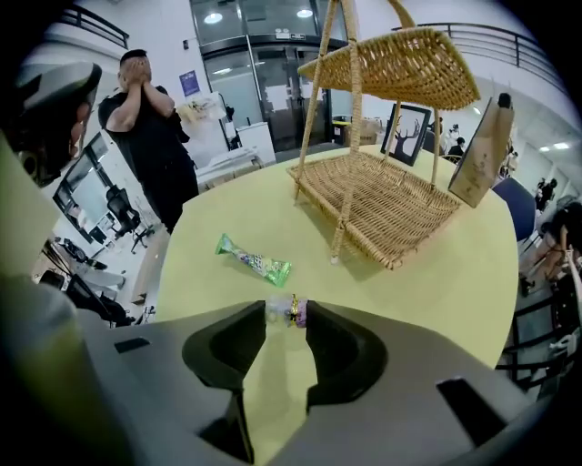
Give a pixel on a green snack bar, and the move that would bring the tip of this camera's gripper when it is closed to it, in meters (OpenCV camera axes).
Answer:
[253, 258], offset (-0.037, -0.022, 0.063)

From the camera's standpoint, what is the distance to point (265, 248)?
207 millimetres

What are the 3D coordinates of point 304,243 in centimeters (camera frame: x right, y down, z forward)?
(2.3, 1.4, 20.1)

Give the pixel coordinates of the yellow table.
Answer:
[437, 272]

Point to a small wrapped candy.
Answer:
(289, 311)

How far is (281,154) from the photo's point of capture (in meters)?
2.863

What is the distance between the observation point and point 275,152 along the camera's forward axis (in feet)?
9.733

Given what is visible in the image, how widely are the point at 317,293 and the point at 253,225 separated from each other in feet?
0.533

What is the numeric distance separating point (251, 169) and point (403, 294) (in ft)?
6.780

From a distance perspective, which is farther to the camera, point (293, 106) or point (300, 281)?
point (293, 106)

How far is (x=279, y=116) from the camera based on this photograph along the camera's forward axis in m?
2.442

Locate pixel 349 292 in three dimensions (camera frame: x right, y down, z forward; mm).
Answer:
(69, 66, 141)

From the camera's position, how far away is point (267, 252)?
0.657ft

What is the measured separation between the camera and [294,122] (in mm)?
2604

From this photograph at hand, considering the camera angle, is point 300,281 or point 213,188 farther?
point 213,188

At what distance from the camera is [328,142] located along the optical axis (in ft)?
10.307

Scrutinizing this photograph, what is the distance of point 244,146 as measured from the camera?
7.459 feet

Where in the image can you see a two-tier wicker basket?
(383,208)

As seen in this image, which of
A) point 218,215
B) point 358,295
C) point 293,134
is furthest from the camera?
point 293,134

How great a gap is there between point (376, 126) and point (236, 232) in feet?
12.476

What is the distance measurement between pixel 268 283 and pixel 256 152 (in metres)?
2.169
